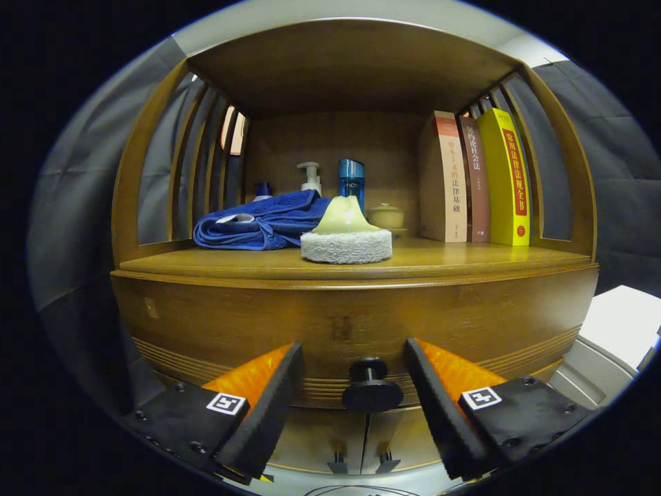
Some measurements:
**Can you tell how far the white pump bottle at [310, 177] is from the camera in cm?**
Roughly 50.5 centimetres from the viewpoint.

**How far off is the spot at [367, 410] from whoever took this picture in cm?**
It's about 10.6 centimetres away.

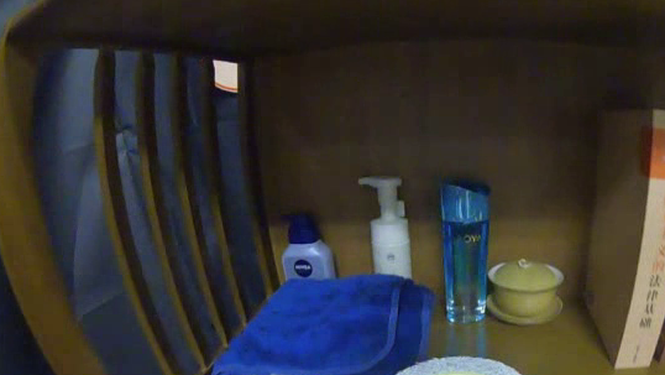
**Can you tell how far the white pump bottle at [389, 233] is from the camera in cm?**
Roughly 49.1 centimetres from the viewpoint.

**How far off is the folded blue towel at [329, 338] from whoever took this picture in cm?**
It's about 33.6 centimetres away.

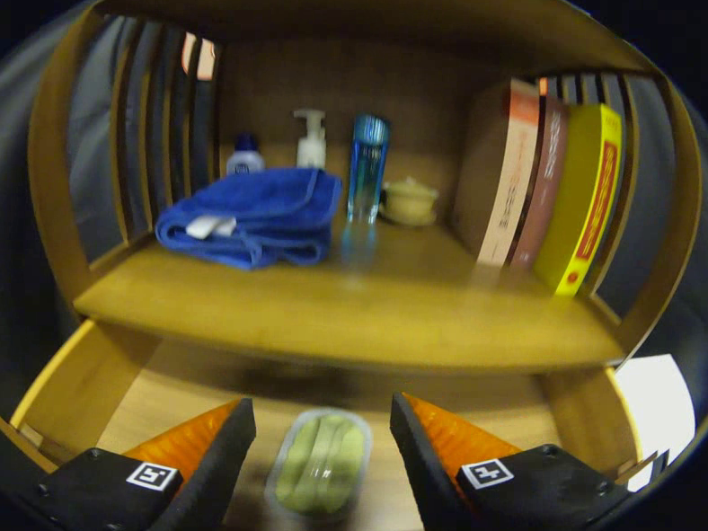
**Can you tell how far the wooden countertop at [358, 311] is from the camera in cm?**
Roughly 24.0 centimetres from the viewpoint.

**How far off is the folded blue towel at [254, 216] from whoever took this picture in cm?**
It's about 28.0 centimetres away.

